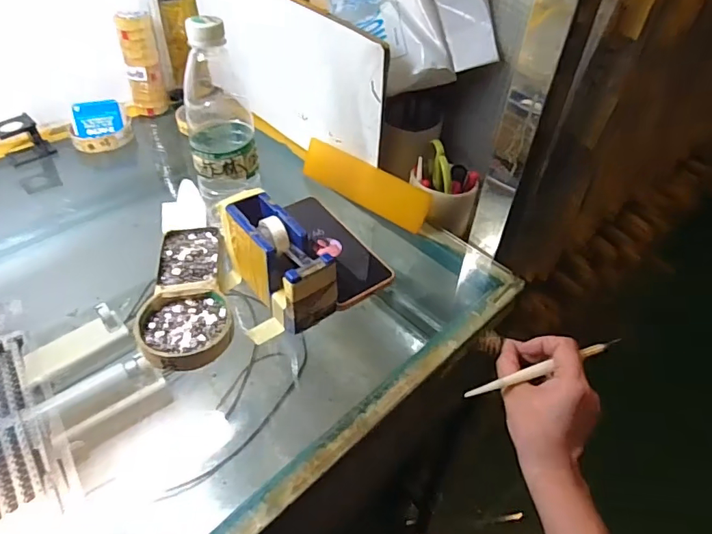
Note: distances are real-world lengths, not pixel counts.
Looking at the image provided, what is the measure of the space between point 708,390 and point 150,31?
133.2cm

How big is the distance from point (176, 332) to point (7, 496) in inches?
6.11

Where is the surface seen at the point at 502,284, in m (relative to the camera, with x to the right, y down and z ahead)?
(0.159, 0.017, 0.516)

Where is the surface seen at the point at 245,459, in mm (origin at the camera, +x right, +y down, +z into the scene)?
(-123, 212, 551)

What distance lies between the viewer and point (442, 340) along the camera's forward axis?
458mm

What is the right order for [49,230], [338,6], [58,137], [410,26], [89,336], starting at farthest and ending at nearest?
[49,230], [58,137], [89,336], [338,6], [410,26]

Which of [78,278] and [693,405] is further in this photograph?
[693,405]

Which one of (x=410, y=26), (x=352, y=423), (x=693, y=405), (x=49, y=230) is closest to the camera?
(x=352, y=423)

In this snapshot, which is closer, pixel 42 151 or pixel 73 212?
pixel 42 151

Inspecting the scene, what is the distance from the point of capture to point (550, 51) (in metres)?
0.373

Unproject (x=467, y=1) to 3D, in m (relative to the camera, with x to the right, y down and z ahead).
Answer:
(0.118, -0.282, 0.482)

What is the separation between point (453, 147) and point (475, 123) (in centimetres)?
4.4

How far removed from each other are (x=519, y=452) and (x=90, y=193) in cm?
75.6

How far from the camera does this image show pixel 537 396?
0.408 m

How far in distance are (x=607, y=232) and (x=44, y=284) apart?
3.481ft

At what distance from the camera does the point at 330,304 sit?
0.435m

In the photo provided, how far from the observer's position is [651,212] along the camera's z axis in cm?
108.9

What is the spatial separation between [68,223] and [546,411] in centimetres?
79.0

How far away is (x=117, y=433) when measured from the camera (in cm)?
54.7

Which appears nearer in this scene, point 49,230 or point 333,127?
point 333,127

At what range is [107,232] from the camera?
867 millimetres

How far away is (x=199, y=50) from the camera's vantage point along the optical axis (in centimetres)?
41.5

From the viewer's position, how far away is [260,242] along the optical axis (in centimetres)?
41.9
